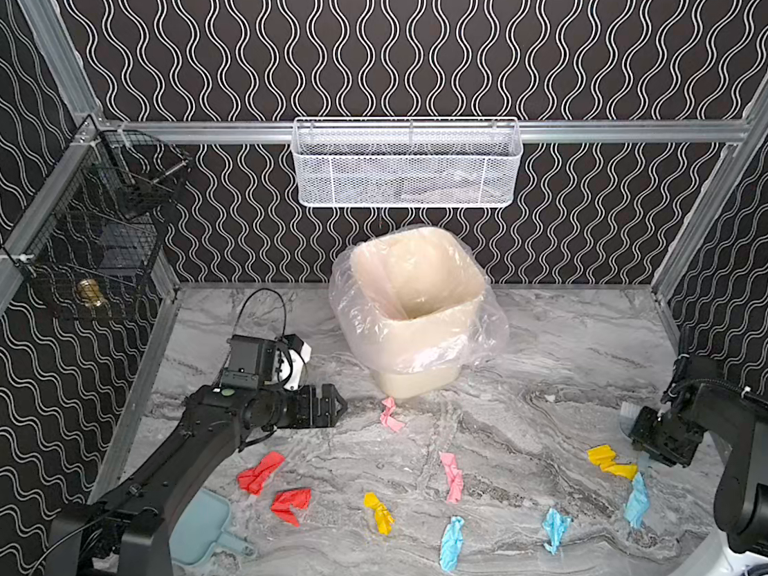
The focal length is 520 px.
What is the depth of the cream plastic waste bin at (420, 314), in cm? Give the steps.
True size ≈ 20.0 cm
Edges: (360, 314), (481, 314)
Size in the image = 481 − 360 = 121 px
Depth = focal length × true size / size in the image = 520 × 20.0 / 121 = 86.0 cm
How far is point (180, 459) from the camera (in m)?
0.525
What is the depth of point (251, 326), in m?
1.153
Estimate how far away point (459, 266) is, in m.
0.928
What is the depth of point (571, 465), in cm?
94.8
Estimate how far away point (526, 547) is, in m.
0.857
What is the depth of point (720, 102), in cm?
92.5
